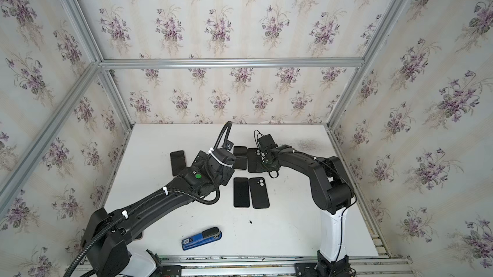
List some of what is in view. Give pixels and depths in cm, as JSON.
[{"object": "blue black stapler", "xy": [214, 233], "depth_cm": 78.7}]
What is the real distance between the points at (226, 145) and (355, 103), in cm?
80.1
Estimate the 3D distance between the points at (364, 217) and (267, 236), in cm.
43.6
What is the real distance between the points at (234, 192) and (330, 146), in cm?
60.4
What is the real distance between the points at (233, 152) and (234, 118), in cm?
25.4
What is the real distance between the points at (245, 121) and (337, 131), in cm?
54.5
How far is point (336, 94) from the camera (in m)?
1.171
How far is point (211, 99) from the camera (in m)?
1.183
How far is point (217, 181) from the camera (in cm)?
60.6
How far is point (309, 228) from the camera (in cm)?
86.1
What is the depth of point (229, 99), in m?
1.188
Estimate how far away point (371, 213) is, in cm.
95.6
